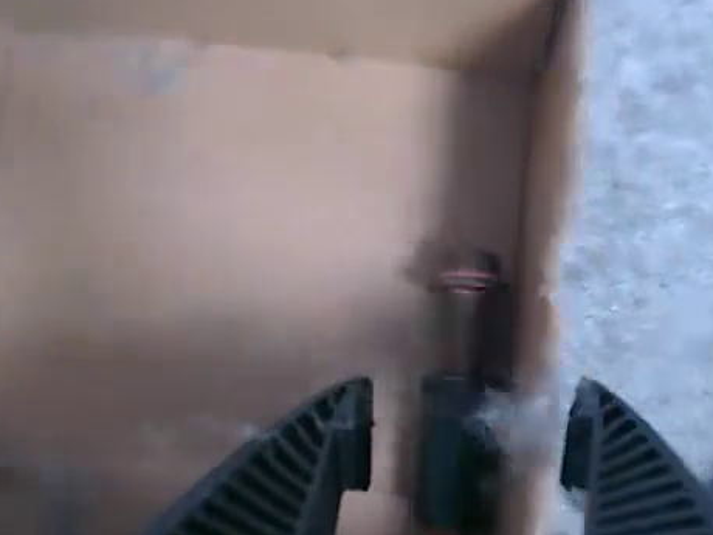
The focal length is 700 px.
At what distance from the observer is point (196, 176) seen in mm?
197

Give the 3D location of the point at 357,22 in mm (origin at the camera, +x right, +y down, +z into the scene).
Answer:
(0, -63, 181)

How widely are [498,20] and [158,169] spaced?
3.89 inches

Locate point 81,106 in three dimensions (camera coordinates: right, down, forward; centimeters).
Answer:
(-7.6, -4.5, 20.5)

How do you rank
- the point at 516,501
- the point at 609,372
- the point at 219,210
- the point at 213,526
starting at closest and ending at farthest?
1. the point at 213,526
2. the point at 516,501
3. the point at 609,372
4. the point at 219,210

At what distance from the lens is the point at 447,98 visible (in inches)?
7.56

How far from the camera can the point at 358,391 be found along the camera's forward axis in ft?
0.39

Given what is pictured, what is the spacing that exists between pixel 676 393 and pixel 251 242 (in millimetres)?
117

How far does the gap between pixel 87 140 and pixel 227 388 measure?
0.262ft

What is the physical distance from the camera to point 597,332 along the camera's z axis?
17.5cm

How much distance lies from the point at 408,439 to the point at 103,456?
0.252 ft

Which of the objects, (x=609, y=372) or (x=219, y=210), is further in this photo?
(x=219, y=210)

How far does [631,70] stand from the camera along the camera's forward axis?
0.19m

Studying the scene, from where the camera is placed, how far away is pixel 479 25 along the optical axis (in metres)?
0.17

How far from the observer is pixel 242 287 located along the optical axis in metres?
0.19

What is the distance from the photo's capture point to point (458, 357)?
0.554ft

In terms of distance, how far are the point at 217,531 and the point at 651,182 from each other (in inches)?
5.67

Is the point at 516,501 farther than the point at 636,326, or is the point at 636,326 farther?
the point at 636,326

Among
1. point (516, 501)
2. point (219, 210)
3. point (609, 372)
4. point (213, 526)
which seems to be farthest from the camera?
point (219, 210)

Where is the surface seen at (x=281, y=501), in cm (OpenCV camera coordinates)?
(-1.0, 3.2, 9.8)

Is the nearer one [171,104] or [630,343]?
[630,343]

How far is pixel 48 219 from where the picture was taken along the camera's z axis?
7.83 inches

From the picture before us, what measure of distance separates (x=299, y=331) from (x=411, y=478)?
0.154 ft
